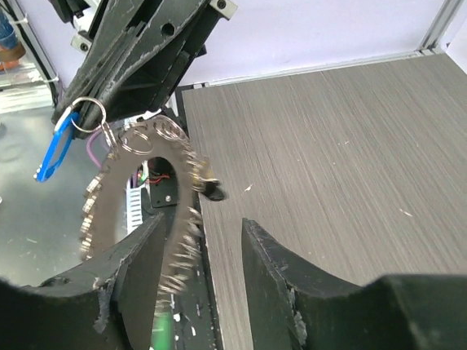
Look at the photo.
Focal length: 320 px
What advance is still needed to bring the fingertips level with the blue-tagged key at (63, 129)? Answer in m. 0.043 m
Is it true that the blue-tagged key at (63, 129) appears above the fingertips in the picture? yes
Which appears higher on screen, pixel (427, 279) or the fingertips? the fingertips
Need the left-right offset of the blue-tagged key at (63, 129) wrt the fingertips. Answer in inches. left: 2.8 in
